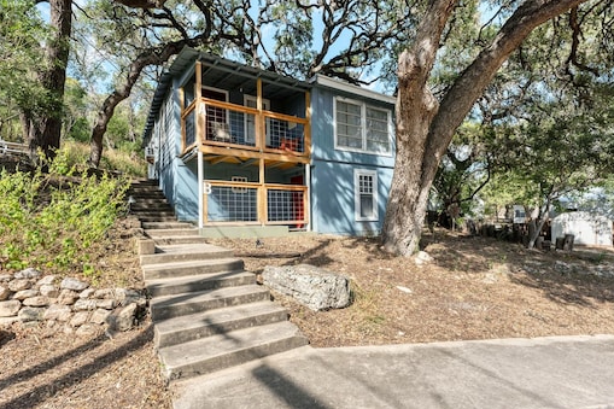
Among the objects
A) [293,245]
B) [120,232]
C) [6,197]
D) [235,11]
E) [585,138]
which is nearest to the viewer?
[6,197]

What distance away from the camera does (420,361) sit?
302 centimetres

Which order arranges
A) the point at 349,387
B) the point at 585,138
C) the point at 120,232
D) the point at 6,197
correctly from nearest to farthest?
the point at 349,387 < the point at 6,197 < the point at 120,232 < the point at 585,138

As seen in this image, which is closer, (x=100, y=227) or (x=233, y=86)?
(x=100, y=227)

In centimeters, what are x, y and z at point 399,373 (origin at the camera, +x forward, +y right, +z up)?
(274, 85, -156)

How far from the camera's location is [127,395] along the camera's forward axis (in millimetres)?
2449

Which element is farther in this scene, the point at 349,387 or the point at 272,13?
the point at 272,13

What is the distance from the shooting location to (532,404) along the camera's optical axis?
2.33 meters

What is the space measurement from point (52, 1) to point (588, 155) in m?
15.8

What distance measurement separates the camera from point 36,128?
28.4 feet

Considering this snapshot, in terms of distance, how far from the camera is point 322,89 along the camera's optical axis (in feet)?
33.3

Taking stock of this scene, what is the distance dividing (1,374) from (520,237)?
46.8 feet

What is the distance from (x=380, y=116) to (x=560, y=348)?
30.8 feet

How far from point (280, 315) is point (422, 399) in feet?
6.00

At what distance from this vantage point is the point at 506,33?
610 centimetres

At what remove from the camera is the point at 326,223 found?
32.9 ft

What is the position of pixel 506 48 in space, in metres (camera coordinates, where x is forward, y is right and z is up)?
(6.15, 3.90, 3.02)

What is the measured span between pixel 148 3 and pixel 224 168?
16.7ft

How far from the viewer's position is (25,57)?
5.90 meters

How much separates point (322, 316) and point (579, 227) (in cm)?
2081

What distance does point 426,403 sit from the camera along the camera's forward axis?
2289 mm

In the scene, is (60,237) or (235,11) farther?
(235,11)

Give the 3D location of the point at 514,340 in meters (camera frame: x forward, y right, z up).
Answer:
(3.72, 2.58, -1.71)
